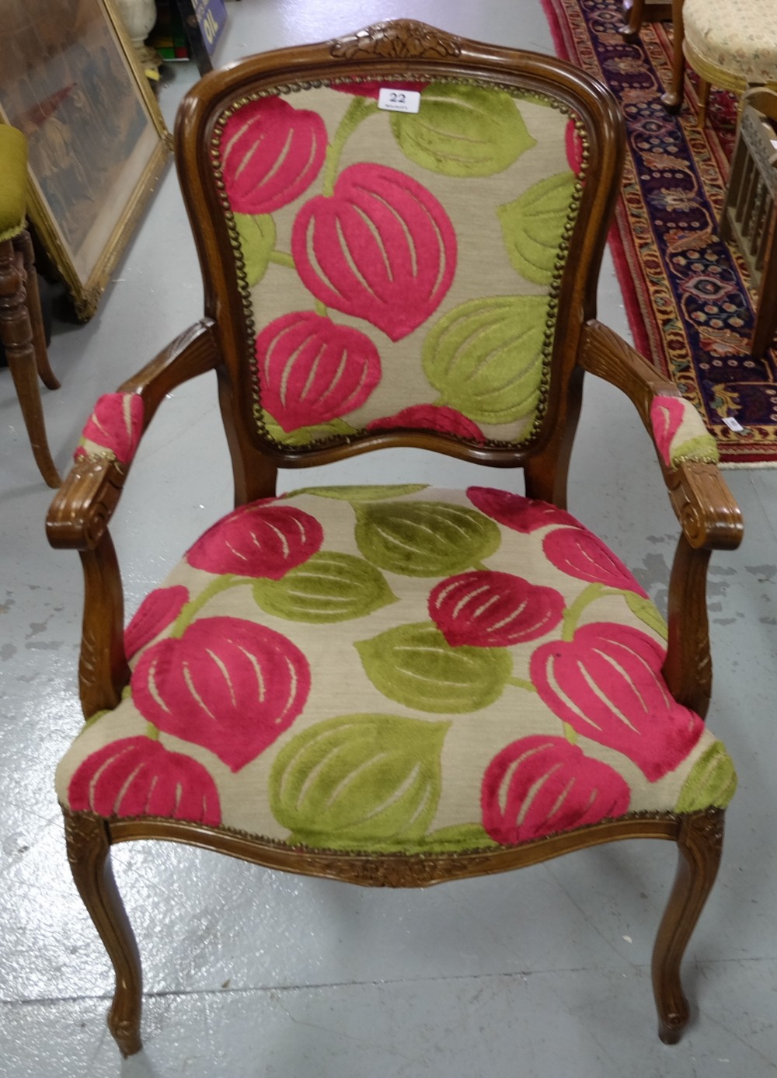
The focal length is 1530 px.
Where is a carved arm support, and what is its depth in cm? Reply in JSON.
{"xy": [95, 514], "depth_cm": 134.6}
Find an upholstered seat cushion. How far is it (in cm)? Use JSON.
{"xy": [397, 679], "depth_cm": 142.2}
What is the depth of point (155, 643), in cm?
146.2
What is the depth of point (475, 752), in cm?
137.3
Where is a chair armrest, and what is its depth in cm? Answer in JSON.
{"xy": [690, 507], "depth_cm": 135.0}
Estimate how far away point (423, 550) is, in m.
1.567
